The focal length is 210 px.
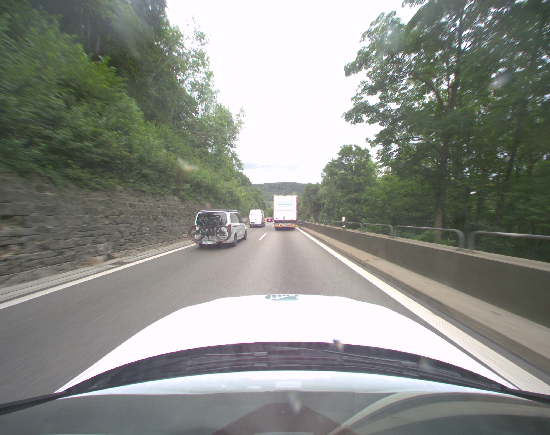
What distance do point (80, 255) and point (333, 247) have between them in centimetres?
948

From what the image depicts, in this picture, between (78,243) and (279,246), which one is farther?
(279,246)

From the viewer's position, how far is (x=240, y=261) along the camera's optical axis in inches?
280

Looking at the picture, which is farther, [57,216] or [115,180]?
[115,180]

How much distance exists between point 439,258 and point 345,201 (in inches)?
922

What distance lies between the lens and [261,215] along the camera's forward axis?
28.2m

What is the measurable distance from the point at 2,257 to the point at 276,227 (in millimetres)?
20659

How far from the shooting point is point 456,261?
385 centimetres

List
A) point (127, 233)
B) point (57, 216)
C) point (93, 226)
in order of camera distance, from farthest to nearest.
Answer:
point (127, 233) → point (93, 226) → point (57, 216)

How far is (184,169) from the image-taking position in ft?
49.1

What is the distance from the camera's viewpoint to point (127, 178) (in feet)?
30.7

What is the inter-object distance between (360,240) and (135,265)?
325 inches

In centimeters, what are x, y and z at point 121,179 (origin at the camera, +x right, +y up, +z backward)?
(-676, 154, -884)

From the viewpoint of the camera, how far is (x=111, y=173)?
8524 millimetres

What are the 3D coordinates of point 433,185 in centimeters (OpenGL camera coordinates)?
(982, 196, -1310)

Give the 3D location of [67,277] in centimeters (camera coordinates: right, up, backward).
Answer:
(-552, -157, -536)

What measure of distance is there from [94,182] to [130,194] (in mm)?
1787

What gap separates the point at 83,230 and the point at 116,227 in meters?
1.35

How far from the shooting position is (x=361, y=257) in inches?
268

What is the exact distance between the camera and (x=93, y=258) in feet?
21.6

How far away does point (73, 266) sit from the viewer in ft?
19.5

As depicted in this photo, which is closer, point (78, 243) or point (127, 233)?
point (78, 243)

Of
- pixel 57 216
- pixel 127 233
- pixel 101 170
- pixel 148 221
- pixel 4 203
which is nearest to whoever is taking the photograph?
pixel 4 203
